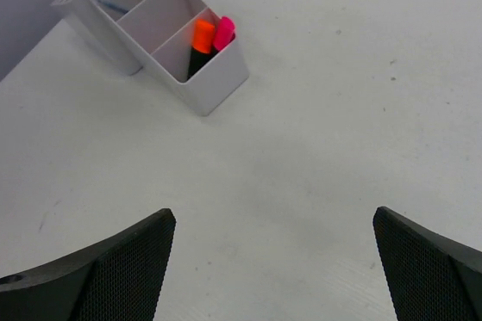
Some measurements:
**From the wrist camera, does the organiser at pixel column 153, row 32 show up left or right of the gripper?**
Pretty sure it's left.

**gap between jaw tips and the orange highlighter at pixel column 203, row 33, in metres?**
That's about 0.316 m.

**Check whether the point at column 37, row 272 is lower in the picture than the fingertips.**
Yes.

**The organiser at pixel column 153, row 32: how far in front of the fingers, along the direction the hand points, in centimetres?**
Around 32.3 cm to go.

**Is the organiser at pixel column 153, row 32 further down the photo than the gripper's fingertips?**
No.

